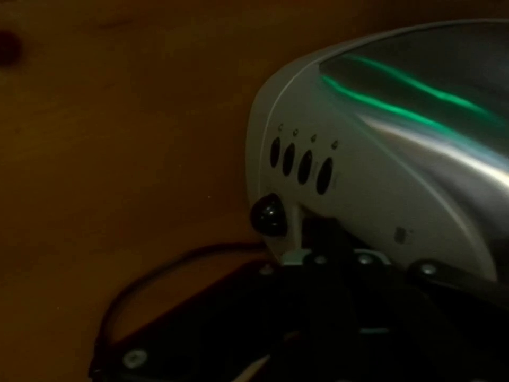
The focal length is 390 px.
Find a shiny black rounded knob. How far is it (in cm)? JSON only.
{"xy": [268, 213], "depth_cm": 21.1}
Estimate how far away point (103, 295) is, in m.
0.27
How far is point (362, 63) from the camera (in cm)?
20.7
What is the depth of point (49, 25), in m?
0.20
